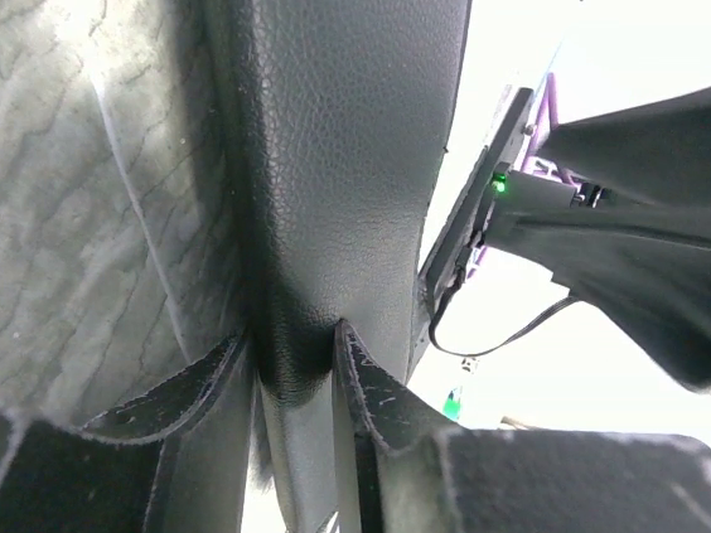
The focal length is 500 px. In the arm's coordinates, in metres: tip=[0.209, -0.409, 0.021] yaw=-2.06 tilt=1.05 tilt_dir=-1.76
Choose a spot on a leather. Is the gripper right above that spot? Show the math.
Leather: pixel (337, 61)
Spot straight below the gripper: (295, 331)
Error right in the image ≈ 0.008 m
Error up in the image ≈ 0.076 m
Image right, in the arm's axes = (cos(yaw), sin(yaw)) = (cos(-2.06), sin(-2.06)) = (-0.470, -0.883)
Image up, in the arm's axes = (-sin(yaw), cos(yaw)) = (0.883, -0.470)
Move = error right × image right + error up × image up = 0.008 × (-0.470, -0.883) + 0.076 × (0.883, -0.470) = (0.063, -0.043) m
New position = tip + move = (0.209, -0.409) + (0.063, -0.043) = (0.272, -0.452) m
Distance to move = √(0.063² + (-0.043)²) = 0.076 m
Lined up (within 0.02 m)? 0.076 ≥ 0.02, so no
